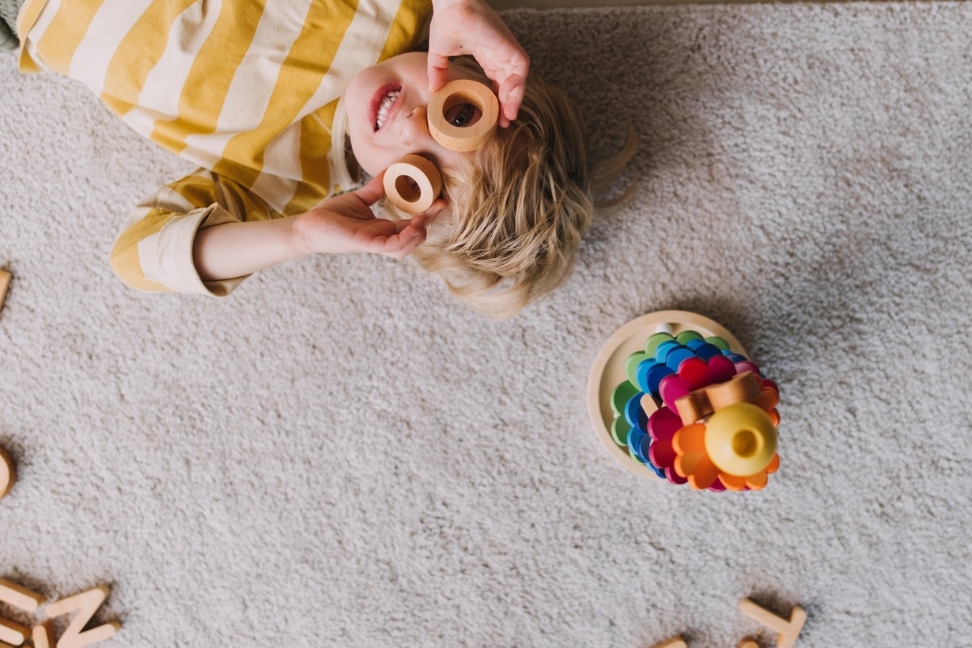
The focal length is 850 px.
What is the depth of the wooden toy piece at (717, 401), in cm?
66.7
